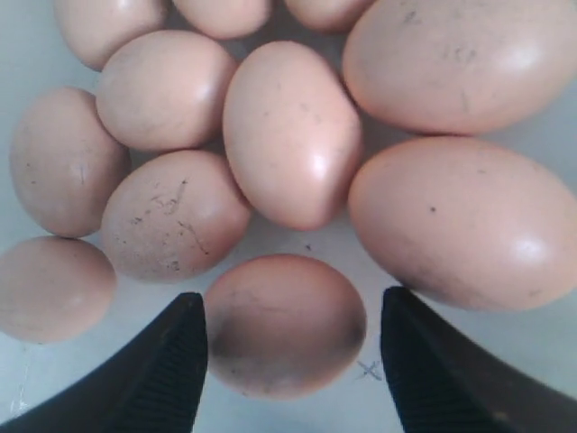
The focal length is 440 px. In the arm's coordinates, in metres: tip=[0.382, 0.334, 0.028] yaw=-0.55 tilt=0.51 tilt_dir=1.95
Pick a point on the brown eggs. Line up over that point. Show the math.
Brown eggs: at (283, 329)
Spot straight below the gripper: (293, 323)
Error right in the image ≈ 0.001 m
Error up in the image ≈ 0.002 m
Image right, in the arm's axes = (cos(yaw), sin(yaw)) = (cos(-0.55), sin(-0.55)) = (0.853, -0.523)
Image up, in the arm's axes = (-sin(yaw), cos(yaw)) = (0.523, 0.853)
Move = error right × image right + error up × image up = 0.001 × (0.853, -0.523) + 0.002 × (0.523, 0.853) = (0.002, 0.001) m
New position = tip + move = (0.382, 0.334) + (0.002, 0.001) = (0.384, 0.335) m
Distance to move = √(0.002² + 0.001²) = 0.002 m
Lined up before moving (within 0.02 m)? 0.002 < 0.02, so yes
